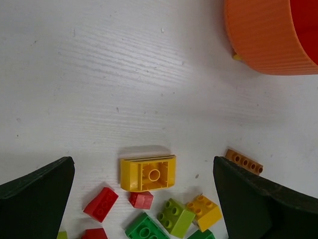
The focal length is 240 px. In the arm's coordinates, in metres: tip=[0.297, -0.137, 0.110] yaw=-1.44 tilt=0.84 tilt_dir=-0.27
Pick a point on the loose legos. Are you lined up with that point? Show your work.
Loose legos: at (149, 232)
Going straight down, the gripper lands at: (106, 139)
Gap right in the image ≈ 0.044 m
Gap up in the image ≈ -0.109 m
Image right, in the arm's axes = (cos(yaw), sin(yaw)) = (cos(-1.44), sin(-1.44)) = (0.130, -0.991)
Image up, in the arm's axes = (-sin(yaw), cos(yaw)) = (0.991, 0.130)
Move = gap right * image right + gap up * image up = 0.044 * (0.130, -0.991) + (-0.109) * (0.991, 0.130) = (-0.102, -0.058) m
Goal = tip + move = (0.297, -0.137) + (-0.102, -0.058) = (0.195, -0.195) m
Length of the move = sqrt((-0.102)^2 + (-0.058)^2) = 0.117 m
Lined up (within 0.02 m)? 0.117 >= 0.02, so no
